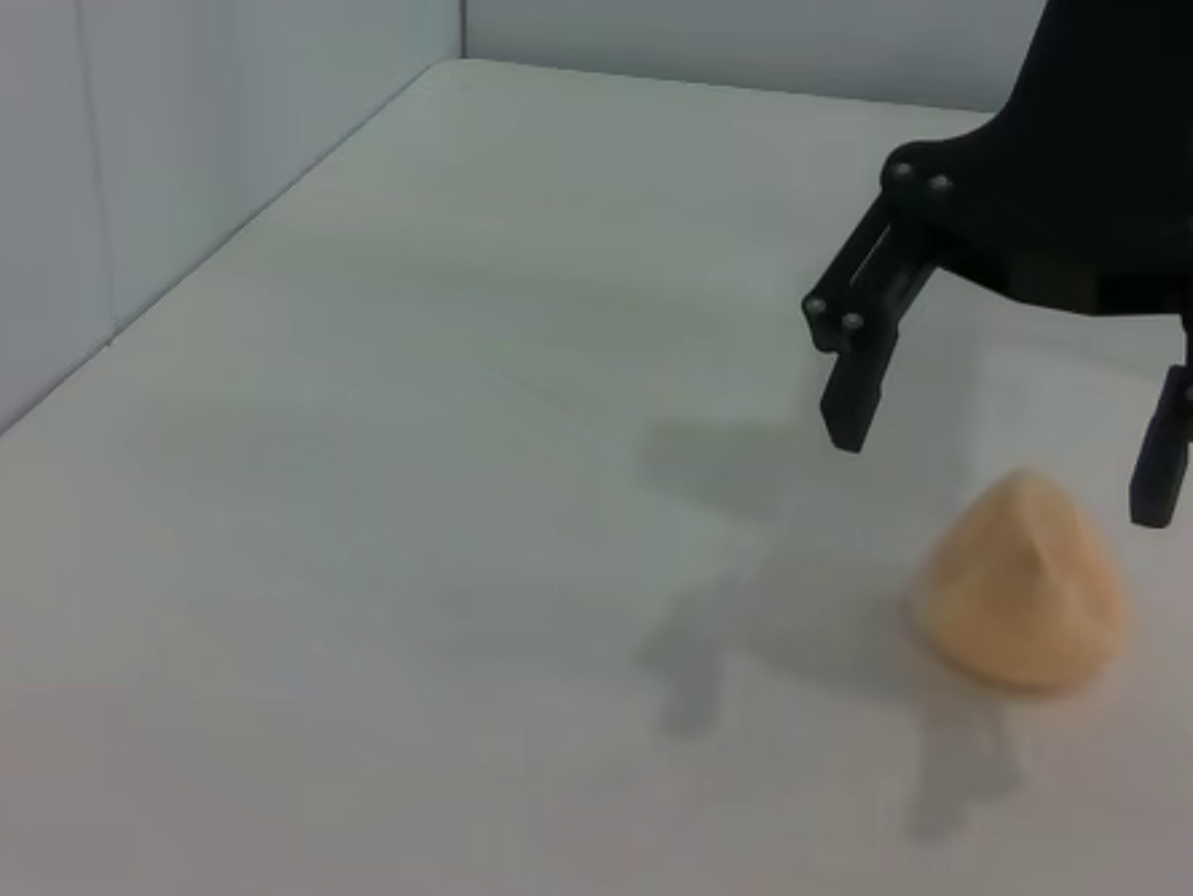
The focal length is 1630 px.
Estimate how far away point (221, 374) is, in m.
0.613
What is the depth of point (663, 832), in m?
0.412
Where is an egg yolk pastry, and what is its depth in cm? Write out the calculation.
Location: (1022, 580)
Edge pixels: (963, 671), (1093, 524)
Size in pixels = √((1093 − 963)² + (671 − 524)²) = 196 px
Physical size ≈ 5.4 cm
Depth = focal length × physical size ÷ size in pixels = 1630 × 5.4 ÷ 196 = 44.9 cm
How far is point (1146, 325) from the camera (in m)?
0.654
